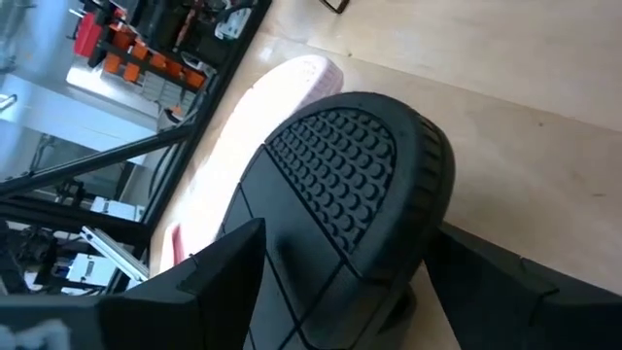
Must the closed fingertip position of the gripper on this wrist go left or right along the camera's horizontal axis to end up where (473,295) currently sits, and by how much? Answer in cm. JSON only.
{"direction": "right", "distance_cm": 2.9}

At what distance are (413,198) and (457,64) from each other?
0.123 metres

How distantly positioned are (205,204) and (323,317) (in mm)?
163

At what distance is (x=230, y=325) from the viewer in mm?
74

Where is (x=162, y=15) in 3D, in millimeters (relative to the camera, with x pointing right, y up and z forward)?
(-214, 231, 442)

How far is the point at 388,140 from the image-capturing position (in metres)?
0.092

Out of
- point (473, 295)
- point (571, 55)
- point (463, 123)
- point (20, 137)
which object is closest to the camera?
point (473, 295)

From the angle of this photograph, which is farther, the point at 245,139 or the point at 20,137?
the point at 20,137

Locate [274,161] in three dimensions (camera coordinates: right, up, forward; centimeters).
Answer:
(-1.7, 0.7, 13.9)

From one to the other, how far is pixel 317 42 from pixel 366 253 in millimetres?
278

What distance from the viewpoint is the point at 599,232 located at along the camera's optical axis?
0.329ft

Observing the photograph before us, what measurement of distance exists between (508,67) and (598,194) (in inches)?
2.75

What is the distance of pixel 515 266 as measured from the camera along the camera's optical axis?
0.068 metres

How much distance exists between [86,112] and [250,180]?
212.49 inches

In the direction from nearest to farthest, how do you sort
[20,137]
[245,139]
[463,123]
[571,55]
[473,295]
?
[473,295], [571,55], [463,123], [245,139], [20,137]

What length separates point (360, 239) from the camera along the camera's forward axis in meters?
0.084

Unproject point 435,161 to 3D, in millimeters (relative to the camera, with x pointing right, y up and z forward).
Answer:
(33, 4, 83)

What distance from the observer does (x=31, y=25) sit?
12.396ft

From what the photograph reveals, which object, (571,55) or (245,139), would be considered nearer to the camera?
(571,55)

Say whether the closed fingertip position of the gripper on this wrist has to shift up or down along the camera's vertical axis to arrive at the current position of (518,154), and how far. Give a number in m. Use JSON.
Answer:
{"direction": "up", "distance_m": 0.028}

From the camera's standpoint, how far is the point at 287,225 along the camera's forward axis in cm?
11.2

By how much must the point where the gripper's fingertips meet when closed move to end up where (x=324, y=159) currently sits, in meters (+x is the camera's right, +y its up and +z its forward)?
(-0.006, 0.024, 0.001)

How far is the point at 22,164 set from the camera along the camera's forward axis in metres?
4.076

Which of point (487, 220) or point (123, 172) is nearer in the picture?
point (487, 220)

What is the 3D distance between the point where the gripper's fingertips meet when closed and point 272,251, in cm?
2.7

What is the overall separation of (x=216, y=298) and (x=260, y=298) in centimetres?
5.0

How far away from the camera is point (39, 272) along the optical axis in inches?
126.62
